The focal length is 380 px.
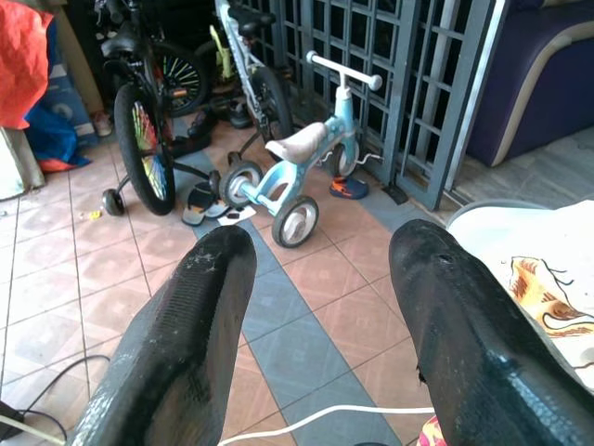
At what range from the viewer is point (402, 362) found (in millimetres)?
931

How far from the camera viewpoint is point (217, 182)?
137.5 centimetres

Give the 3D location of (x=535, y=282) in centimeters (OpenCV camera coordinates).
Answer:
(18.0, 4.8, 29.3)

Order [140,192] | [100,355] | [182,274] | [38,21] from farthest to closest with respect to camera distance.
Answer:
[38,21], [140,192], [100,355], [182,274]

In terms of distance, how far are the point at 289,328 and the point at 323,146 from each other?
1.949 ft

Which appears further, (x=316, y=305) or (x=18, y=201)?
(x=18, y=201)

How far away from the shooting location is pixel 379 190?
1370 mm

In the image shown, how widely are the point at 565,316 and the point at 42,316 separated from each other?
1265mm

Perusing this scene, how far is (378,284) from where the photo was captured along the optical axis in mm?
1089

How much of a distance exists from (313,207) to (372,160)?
36.0 cm

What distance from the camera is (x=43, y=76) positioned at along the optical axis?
4.800 feet

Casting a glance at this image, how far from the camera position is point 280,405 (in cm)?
87.9

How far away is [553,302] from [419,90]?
3.316 ft

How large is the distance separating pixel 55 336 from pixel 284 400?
664 mm

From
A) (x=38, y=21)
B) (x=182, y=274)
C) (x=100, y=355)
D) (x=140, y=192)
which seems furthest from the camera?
(x=38, y=21)

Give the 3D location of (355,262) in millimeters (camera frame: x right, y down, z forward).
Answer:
(162, 126, 1151)

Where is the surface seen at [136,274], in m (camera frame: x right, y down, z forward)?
(-0.512, 0.167, 1.180)

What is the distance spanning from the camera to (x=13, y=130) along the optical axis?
144.5 centimetres

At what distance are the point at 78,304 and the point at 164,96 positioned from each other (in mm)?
806

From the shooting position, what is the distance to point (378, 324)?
1006 mm

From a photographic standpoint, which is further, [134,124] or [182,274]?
[134,124]

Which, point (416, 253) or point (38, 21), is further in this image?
point (38, 21)

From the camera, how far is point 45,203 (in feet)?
4.731
